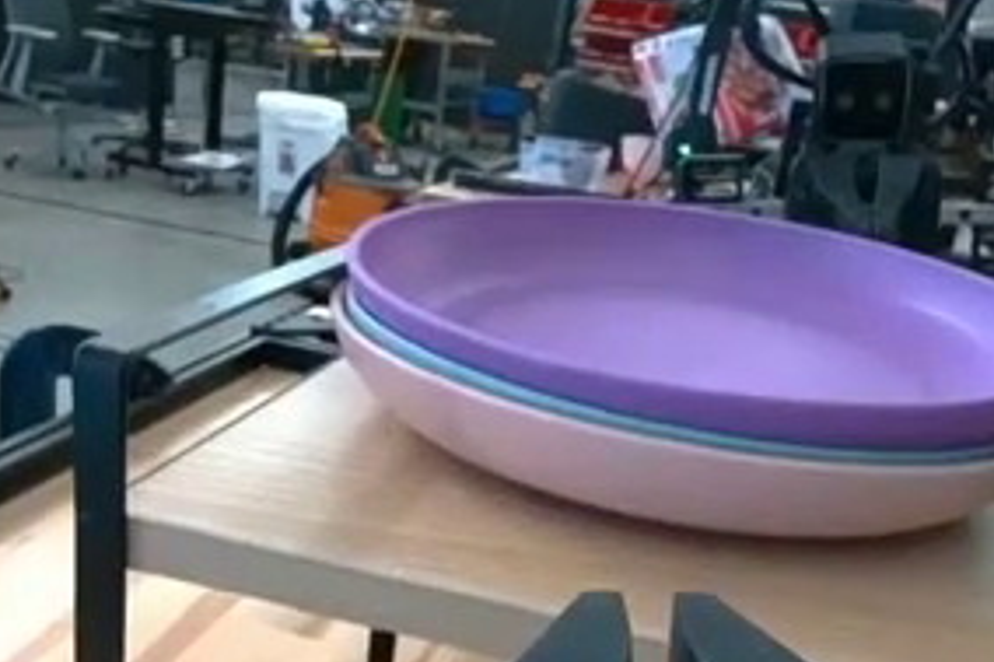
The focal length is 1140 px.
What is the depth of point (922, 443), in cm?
23.3
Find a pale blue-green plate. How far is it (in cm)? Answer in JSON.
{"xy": [586, 411], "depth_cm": 23.0}
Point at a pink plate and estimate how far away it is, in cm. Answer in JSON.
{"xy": [652, 474], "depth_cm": 23.0}
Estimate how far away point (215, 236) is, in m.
5.192
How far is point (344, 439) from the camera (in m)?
0.278
